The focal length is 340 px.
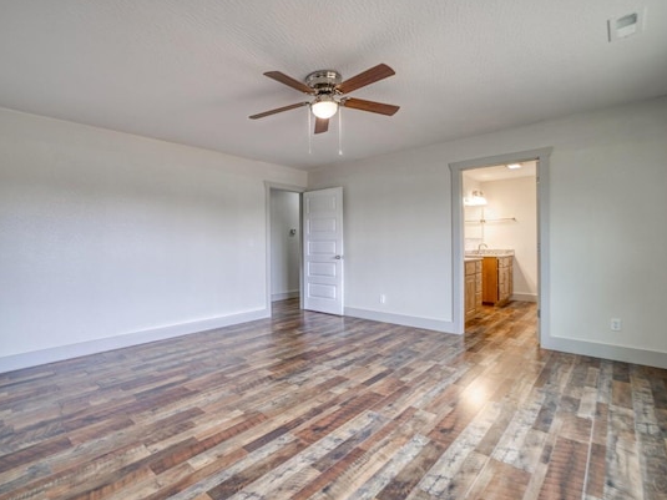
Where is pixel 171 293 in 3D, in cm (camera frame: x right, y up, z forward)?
(-216, -58, 443)

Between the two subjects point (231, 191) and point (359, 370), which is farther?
point (231, 191)

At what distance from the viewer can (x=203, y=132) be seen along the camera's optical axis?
13.2 feet

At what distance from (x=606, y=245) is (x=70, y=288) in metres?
5.66

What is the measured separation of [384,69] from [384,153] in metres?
3.16

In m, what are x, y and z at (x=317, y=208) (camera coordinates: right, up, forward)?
(-0.31, 0.73, 6.07)

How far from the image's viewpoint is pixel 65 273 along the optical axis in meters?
3.54

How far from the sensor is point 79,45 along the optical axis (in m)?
2.19

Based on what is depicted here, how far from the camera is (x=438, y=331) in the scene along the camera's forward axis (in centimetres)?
475

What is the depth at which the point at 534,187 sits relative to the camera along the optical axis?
6.98m

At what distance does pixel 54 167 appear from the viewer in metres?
3.47

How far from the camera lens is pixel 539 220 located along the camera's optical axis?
4.03 m

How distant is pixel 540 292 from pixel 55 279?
5328mm

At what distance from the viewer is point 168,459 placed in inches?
75.2

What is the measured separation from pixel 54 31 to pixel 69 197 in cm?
208

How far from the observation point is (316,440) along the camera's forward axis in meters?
2.12

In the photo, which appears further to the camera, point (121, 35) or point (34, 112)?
point (34, 112)

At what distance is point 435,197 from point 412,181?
0.45 m

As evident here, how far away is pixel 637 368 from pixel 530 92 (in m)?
2.79

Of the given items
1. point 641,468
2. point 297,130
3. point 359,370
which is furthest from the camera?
point 297,130

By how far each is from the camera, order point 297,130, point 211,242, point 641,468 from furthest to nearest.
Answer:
point 211,242 → point 297,130 → point 641,468

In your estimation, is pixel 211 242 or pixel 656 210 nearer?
pixel 656 210

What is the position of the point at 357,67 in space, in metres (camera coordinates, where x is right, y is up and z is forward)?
(0.17, 1.37, 2.60)
